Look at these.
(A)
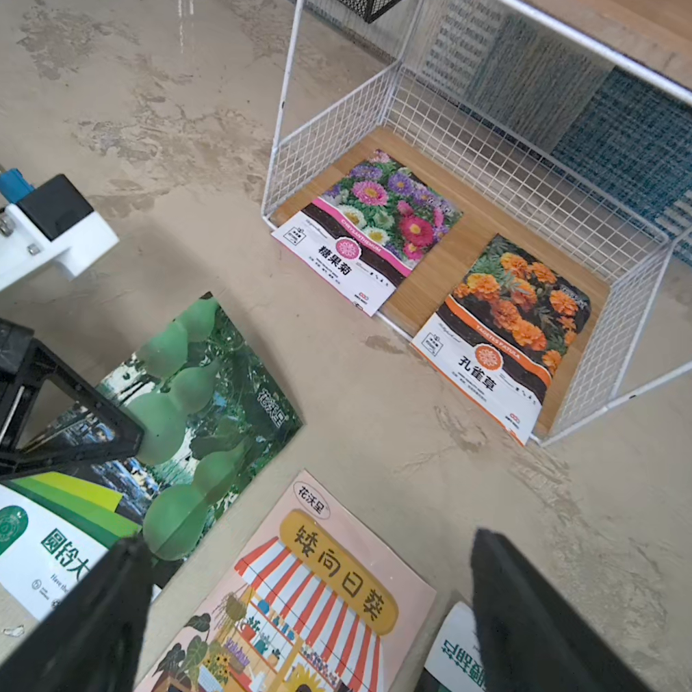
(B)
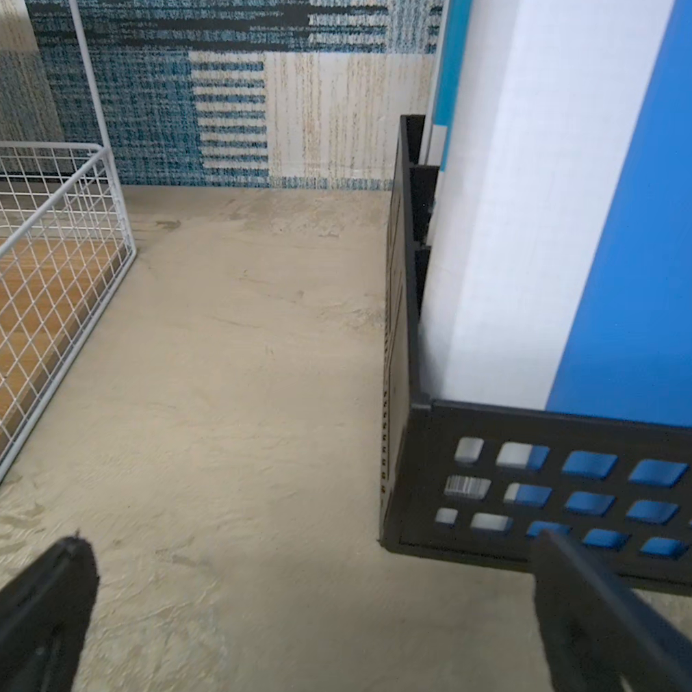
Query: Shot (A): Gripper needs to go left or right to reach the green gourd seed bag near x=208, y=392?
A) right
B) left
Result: B) left
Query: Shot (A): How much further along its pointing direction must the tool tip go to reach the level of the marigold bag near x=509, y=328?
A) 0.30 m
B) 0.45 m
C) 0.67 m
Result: A) 0.30 m
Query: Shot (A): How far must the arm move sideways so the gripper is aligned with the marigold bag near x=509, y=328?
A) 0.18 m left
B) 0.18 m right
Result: B) 0.18 m right
